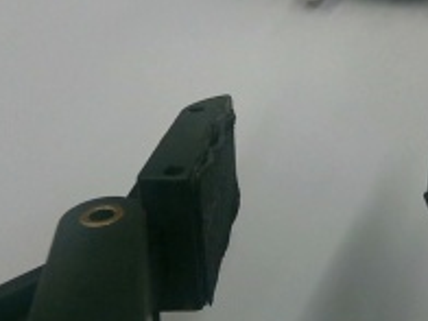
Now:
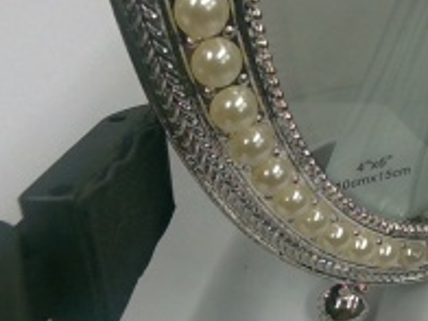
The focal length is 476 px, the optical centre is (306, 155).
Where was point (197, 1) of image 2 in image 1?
out of view
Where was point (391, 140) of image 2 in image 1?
out of view
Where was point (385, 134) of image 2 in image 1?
out of view
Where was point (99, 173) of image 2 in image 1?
on the gripper
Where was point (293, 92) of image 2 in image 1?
out of view
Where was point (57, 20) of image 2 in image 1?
out of view
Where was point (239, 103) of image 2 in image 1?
out of view
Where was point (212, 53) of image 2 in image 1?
out of view
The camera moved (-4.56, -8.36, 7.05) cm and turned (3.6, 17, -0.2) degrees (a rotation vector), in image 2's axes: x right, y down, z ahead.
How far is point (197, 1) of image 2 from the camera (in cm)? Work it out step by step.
Match in image 1: out of view, so can't triangulate
Depth ≈ 7.0 cm
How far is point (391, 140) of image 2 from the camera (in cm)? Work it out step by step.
Match in image 1: out of view, so can't triangulate
Depth ≈ 10.0 cm
